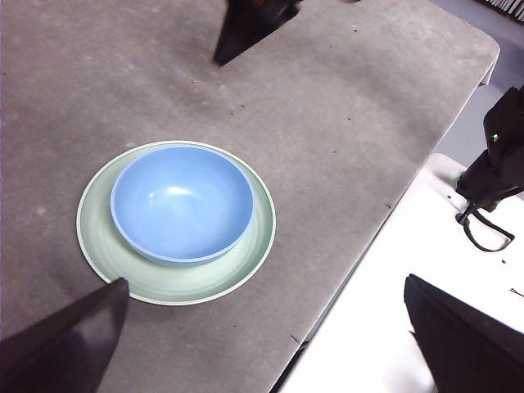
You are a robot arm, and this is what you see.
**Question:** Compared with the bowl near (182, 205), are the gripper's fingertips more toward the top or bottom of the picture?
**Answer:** Bottom

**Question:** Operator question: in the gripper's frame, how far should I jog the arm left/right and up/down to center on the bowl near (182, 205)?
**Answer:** Left 9.7 cm; down 8.4 cm

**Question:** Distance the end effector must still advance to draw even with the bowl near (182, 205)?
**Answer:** 28.0 cm

